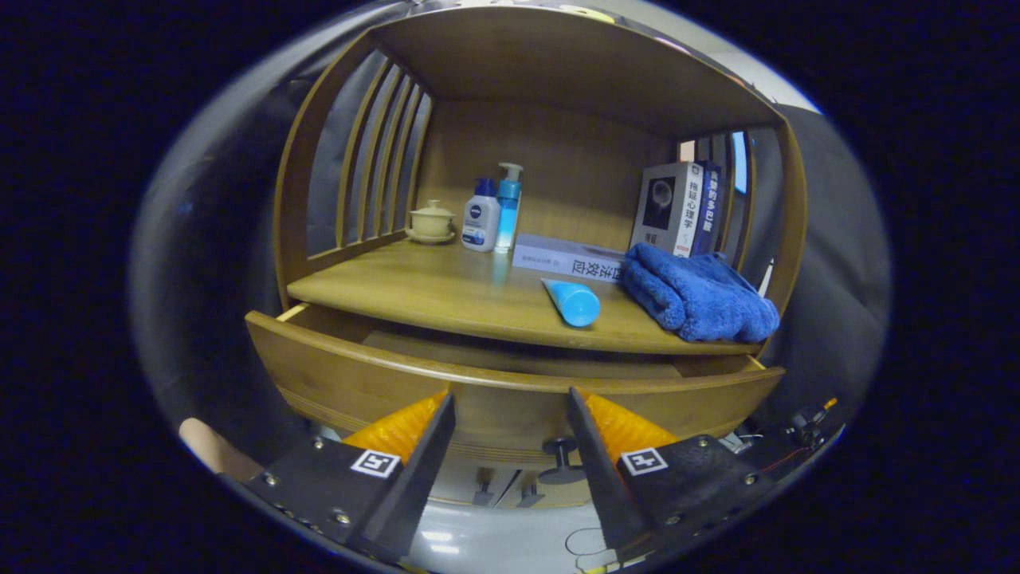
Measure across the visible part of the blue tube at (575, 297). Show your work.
Physical size ≈ 3.2 cm
Opposite edges: (555, 309), (590, 289)
Size in pixels = √((590 − 555)² + (309 − 289)²) = 40 px
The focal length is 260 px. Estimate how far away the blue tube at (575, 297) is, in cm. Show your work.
Depth = focal length × physical size / size in pixels = 260 × 3.2 / 40 = 20.8 cm
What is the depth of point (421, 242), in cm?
41.7
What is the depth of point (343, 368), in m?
0.131
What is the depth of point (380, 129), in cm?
24.4
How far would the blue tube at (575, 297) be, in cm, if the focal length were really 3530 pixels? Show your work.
Depth = focal length × physical size / size in pixels = 3530 × 3.2 / 40 = 282.4 cm
